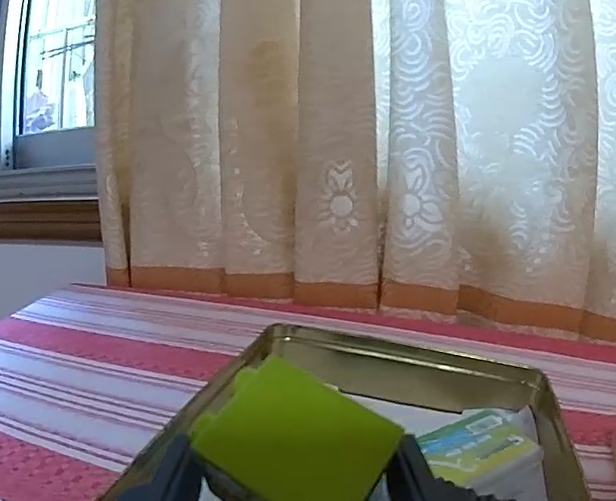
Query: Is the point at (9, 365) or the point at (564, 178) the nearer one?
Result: Checking the point at (9, 365) against the point at (564, 178), the one with less depth is the point at (9, 365).
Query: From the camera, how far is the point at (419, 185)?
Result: The point at (419, 185) has a depth from the camera of 45.6cm.
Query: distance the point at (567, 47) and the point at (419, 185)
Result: The real-world distance between the point at (567, 47) and the point at (419, 185) is approximately 22.4cm.
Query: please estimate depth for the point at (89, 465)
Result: The point at (89, 465) is at a depth of 22.8cm.
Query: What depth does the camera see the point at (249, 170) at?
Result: The point at (249, 170) is at a depth of 49.1cm.
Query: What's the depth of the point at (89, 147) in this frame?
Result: The distance between the lens and the point at (89, 147) is 68.6cm.
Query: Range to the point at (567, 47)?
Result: The estimated depth of the point at (567, 47) from the camera is 38.8cm.
